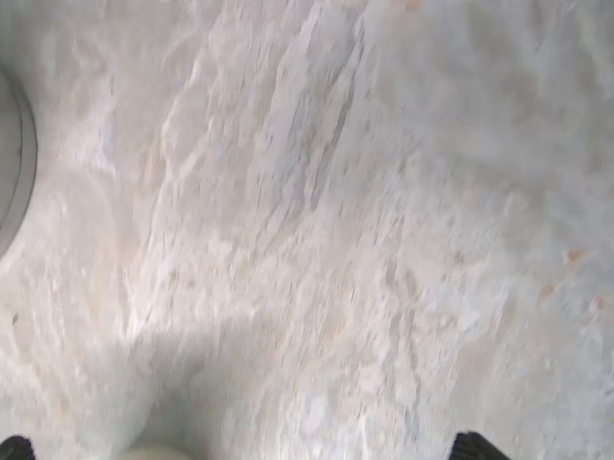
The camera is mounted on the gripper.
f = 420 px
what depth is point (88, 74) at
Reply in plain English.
Somewhere near 0.300 meters.
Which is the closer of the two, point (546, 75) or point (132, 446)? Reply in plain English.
Should be point (132, 446).
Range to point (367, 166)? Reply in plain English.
Approximately 0.296 meters.
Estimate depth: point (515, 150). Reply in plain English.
About 0.301 meters.
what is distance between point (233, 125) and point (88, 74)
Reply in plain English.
Approximately 0.125 meters.
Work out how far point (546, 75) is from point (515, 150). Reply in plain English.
Looks like 0.053 meters.
